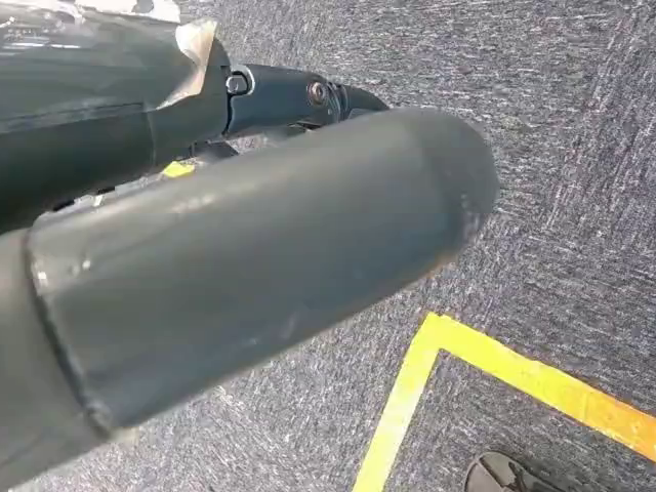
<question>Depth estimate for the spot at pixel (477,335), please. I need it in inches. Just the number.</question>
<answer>12.4</answer>
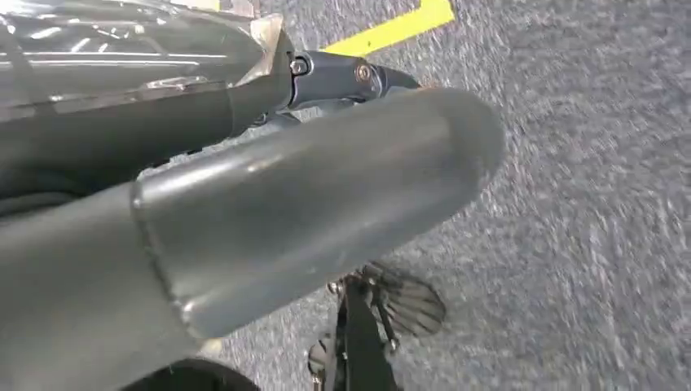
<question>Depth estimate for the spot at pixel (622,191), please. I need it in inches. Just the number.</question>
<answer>5.7</answer>
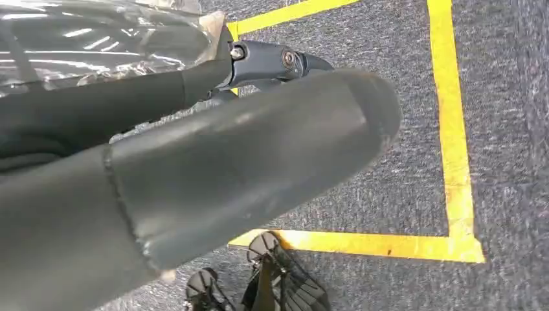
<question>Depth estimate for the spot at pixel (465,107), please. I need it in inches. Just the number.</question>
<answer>6.3</answer>
